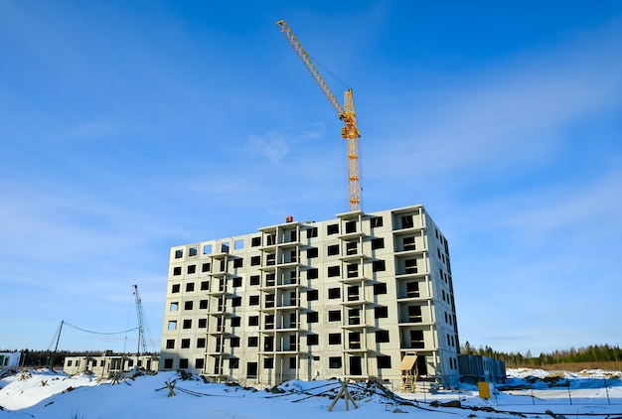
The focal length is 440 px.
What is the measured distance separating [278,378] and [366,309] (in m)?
16.2

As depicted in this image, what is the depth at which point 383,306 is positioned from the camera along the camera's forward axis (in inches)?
2279

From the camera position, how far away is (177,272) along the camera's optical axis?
78.1 metres

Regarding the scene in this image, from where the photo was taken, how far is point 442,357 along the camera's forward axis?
53.6 m

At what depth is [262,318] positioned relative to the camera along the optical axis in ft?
217

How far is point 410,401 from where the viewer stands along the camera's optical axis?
28.2 m

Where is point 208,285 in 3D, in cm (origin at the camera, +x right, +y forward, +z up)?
(-1725, 7369, -1275)

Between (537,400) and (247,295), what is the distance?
44.3 metres

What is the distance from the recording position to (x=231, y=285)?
232 ft

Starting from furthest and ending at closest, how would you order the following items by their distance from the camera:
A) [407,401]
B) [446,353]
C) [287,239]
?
1. [287,239]
2. [446,353]
3. [407,401]

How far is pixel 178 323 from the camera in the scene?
243 ft

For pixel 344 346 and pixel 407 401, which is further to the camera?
pixel 344 346

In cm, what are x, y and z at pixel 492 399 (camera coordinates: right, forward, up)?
(1393, 3375, -1462)

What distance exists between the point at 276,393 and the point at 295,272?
115 feet

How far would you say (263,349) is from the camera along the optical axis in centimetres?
6456

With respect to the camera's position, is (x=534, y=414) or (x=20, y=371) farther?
(x=20, y=371)

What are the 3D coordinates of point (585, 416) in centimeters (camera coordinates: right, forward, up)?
(1532, 2450, -1155)

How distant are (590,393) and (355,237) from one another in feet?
106

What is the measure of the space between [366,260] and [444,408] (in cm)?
3821

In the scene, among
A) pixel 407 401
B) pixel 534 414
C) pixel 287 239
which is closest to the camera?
pixel 534 414

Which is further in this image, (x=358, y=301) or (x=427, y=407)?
(x=358, y=301)

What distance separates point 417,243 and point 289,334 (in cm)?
2260

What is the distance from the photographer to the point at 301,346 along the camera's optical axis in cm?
6166
